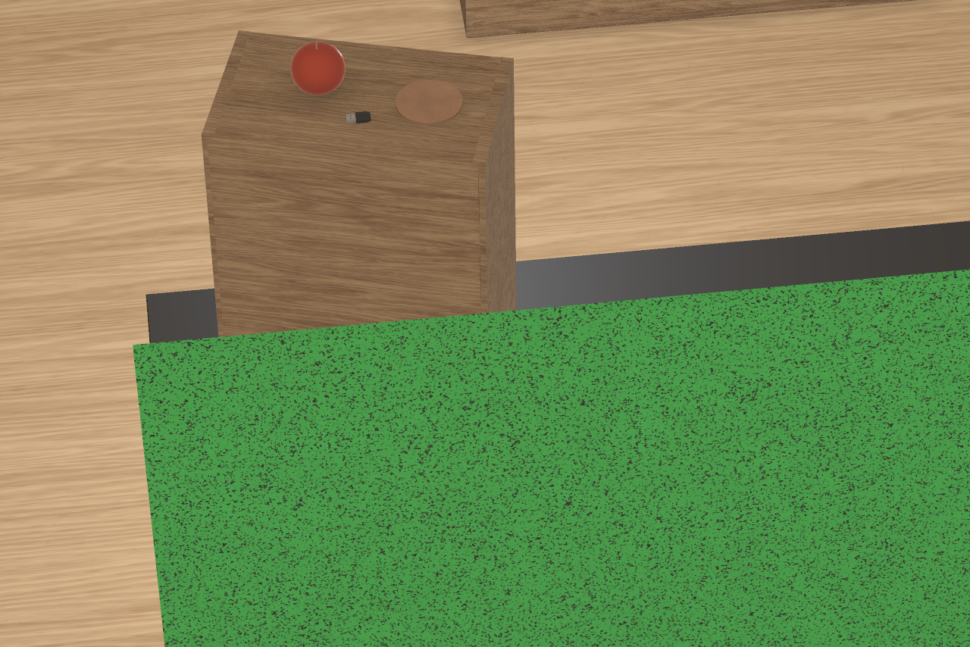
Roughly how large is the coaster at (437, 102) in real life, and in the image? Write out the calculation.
Physical size ~ 8.8 cm
Opposite edges: (395, 102), (462, 102)
Size in pixels = 462 - 395 = 67 px
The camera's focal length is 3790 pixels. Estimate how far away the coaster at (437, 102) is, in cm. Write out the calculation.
Distance = focal length * physical size / size in pixels = 3790 * 8.8 / 67 = 497.8 cm
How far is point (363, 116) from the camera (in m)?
4.91
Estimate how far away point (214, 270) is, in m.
5.06
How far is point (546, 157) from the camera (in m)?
6.79
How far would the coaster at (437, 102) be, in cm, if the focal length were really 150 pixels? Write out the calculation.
Distance = focal length * physical size / size in pixels = 150 * 8.8 / 67 = 19.7 cm
